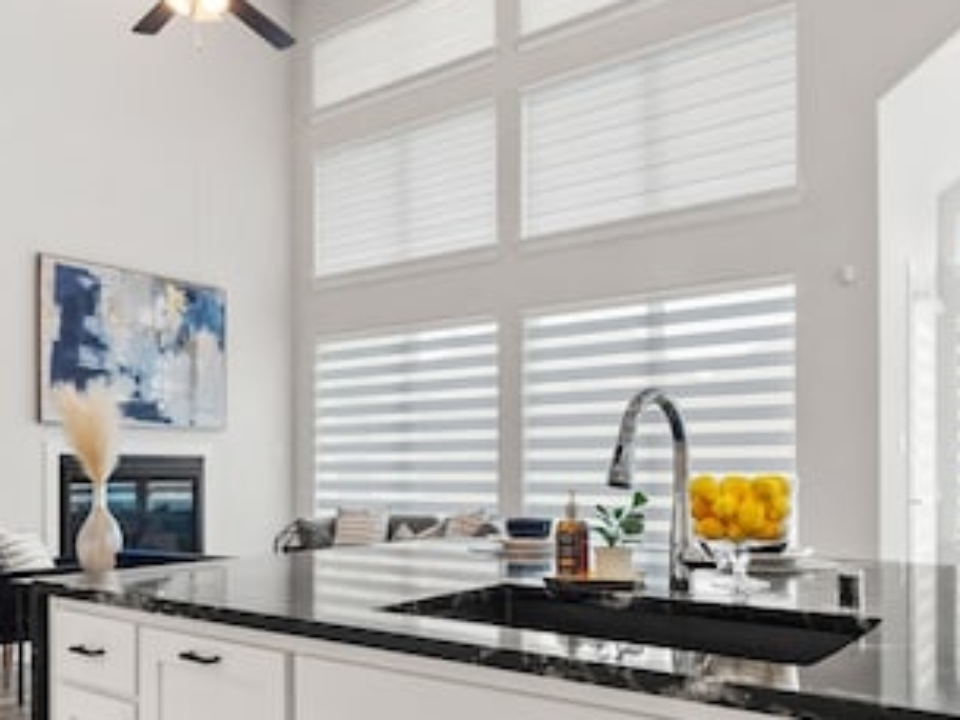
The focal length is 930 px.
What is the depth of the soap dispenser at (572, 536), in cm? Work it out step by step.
Opposite edges: (571, 494), (573, 579)
Actual size ≈ 15.8 cm
Size in the image = √((573 − 571)² + (579 − 494)²) = 85 px
Depth = focal length × actual size / size in the image = 930 × 15.8 / 85 = 172.9 cm
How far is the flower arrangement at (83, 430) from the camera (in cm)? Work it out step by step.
Opposite edges: (65, 385), (99, 486)
Actual size ≈ 33.5 cm
Size in the image = √((99 − 65)² + (486 − 385)²) = 107 px
Depth = focal length × actual size / size in the image = 930 × 33.5 / 107 = 291.2 cm
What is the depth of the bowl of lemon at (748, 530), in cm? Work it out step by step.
Opposite edges: (741, 472), (741, 588)
Actual size ≈ 23.8 cm
Size in the image = 588 − 472 = 116 px
Depth = focal length × actual size / size in the image = 930 × 23.8 / 116 = 190.8 cm
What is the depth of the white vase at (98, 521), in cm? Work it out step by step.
Opposite edges: (98, 480), (98, 575)
Actual size ≈ 24.4 cm
Size in the image = 575 − 480 = 95 px
Depth = focal length × actual size / size in the image = 930 × 24.4 / 95 = 238.9 cm
